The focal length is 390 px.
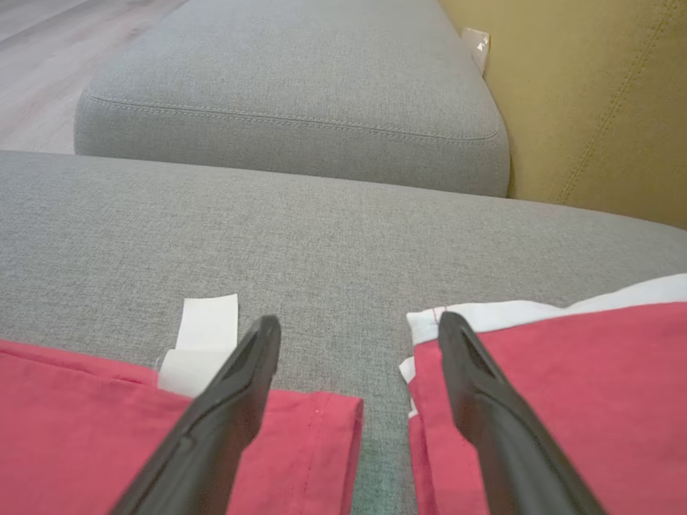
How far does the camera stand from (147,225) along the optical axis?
0.770 feet

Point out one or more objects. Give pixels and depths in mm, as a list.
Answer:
- yellow backrest (639, 96): 373 mm
- white label (205, 336): 174 mm

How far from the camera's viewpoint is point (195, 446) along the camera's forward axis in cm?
6.7

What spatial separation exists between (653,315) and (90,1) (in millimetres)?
2665

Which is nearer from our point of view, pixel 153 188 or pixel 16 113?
pixel 153 188

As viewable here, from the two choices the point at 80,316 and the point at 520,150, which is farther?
the point at 520,150

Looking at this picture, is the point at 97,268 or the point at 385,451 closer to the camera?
the point at 385,451

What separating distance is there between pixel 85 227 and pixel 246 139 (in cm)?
27.2

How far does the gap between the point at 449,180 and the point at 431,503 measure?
0.418 m

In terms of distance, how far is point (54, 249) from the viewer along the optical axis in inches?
8.29

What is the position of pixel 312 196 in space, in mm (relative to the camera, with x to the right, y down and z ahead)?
(-22, -43, 288)

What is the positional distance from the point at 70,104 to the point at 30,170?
1138mm

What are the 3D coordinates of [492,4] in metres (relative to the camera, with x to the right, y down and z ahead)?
(0.266, -0.451, 0.726)

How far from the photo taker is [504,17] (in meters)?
0.656

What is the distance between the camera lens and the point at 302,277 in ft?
0.692

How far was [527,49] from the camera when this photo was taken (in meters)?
0.546

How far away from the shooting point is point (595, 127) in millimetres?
410

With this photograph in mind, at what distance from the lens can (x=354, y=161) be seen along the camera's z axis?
478 millimetres
